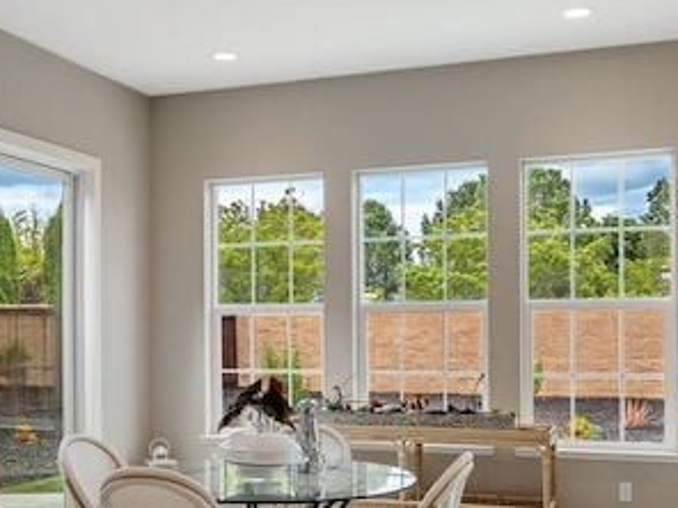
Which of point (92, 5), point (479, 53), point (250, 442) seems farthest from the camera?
point (479, 53)

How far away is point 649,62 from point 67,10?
3.22 meters

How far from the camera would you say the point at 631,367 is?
552 centimetres

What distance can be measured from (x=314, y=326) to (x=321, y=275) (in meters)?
0.34

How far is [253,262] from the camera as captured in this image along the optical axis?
20.8 feet

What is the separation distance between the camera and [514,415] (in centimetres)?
544

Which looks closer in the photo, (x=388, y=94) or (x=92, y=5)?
(x=92, y=5)

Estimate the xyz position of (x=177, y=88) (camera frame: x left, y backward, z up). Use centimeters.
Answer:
(109, -633, 111)

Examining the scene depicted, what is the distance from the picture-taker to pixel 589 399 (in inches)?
218

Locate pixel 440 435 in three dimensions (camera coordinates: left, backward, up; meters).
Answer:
(-0.57, -5.27, -1.03)

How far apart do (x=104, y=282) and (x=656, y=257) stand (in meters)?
3.34

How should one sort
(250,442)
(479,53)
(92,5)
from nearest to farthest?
(250,442), (92,5), (479,53)

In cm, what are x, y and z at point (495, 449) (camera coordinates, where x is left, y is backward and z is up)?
(-92, -553, -116)

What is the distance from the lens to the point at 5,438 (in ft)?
16.9

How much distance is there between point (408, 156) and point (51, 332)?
2466 mm

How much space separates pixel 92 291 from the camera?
5823mm

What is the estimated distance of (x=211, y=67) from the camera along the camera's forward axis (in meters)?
5.85

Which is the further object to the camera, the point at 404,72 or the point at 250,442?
the point at 404,72

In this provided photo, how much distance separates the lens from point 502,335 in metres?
5.66

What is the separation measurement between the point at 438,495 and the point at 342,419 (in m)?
2.37

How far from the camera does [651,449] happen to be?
5381 mm

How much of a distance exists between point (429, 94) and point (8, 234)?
8.78 ft
